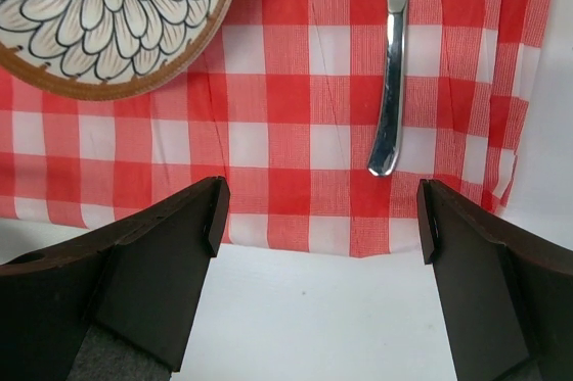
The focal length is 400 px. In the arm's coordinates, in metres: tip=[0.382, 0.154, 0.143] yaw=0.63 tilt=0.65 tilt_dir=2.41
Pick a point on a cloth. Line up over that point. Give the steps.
Cloth: pixel (273, 110)
Where the gripper would land: (356, 123)
Gap right in the picture: about -0.056 m
Gap up in the picture: about 0.006 m
Picture right, in the arm's axes = (cos(yaw), sin(yaw)) = (cos(0.63), sin(0.63)) = (0.808, 0.589)
Picture up, in the arm's axes = (-sin(yaw), cos(yaw)) = (-0.589, 0.808)
Move = gap right * picture right + gap up * picture up = -0.056 * (0.808, 0.589) + 0.006 * (-0.589, 0.808) = (-0.049, -0.028) m
Target = tip + move = (0.382, 0.154) + (-0.049, -0.028) = (0.333, 0.126) m
Length of the move = sqrt((-0.049)^2 + (-0.028)^2) = 0.056 m
Lined up before the move (within 0.02 m)? 0.056 >= 0.02, so no
